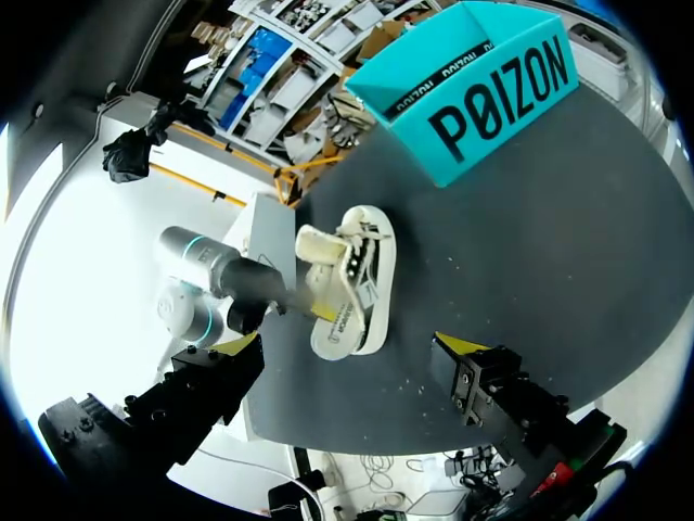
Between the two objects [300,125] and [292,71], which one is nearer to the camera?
[292,71]

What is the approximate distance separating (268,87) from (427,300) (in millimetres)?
2469

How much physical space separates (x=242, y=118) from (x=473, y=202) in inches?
105.25

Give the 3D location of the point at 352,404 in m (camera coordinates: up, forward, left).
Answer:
(-0.256, 0.343, -0.007)

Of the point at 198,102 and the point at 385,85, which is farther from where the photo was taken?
the point at 198,102

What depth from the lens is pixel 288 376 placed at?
0.492 meters

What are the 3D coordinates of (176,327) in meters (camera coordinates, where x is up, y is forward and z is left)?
(-0.122, 0.307, 0.305)

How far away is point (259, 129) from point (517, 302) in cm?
241.9

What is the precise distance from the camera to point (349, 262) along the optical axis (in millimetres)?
325

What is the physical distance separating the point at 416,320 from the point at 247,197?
239.9cm

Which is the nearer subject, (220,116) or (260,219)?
(260,219)

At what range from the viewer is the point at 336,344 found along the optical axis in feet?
1.015

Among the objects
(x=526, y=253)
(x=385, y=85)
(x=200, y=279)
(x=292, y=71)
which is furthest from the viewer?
(x=292, y=71)

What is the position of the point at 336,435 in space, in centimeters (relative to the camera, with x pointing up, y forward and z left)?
(-33.9, 34.1, 2.3)

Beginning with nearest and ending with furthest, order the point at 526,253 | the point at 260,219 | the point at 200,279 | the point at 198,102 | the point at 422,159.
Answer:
the point at 526,253, the point at 422,159, the point at 200,279, the point at 260,219, the point at 198,102

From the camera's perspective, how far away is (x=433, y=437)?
0.230m

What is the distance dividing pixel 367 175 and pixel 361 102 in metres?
0.201

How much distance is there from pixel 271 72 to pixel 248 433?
102.41 inches

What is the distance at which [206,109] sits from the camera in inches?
70.03

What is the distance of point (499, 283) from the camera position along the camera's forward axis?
0.807ft

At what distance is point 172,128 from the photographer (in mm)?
1458

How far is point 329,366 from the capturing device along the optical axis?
410mm

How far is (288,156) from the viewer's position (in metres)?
2.521
